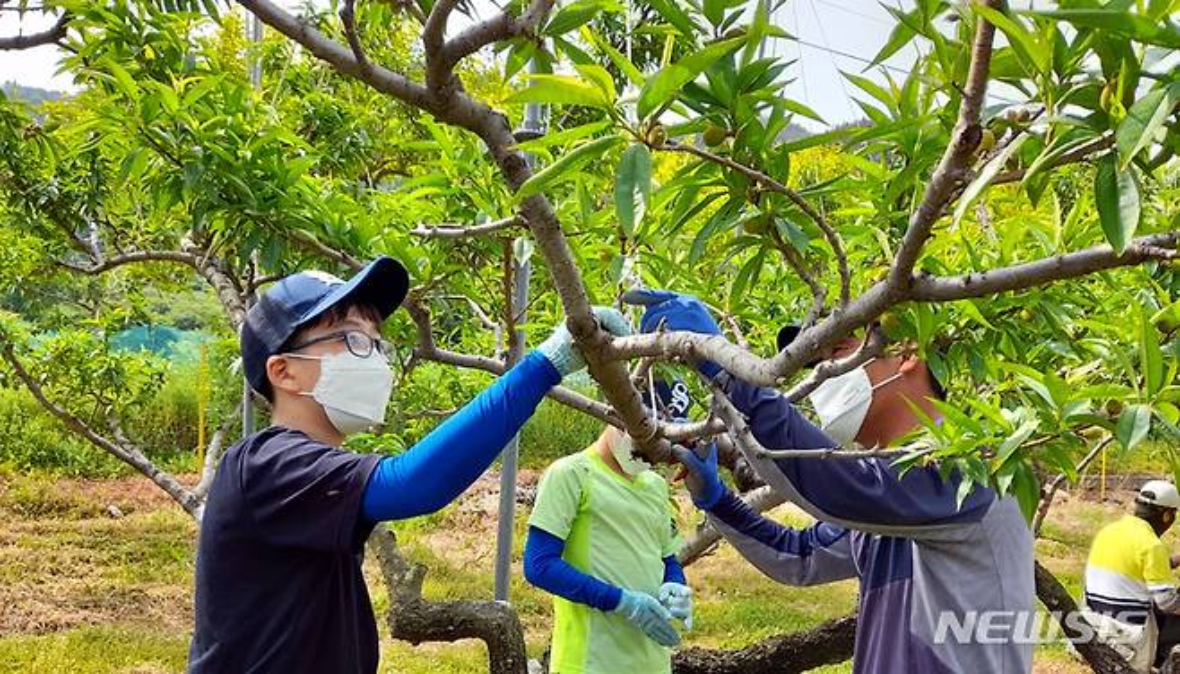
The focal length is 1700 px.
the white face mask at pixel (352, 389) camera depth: 2.25 m
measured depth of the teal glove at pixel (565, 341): 2.09 m
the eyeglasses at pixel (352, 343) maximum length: 0.14 m
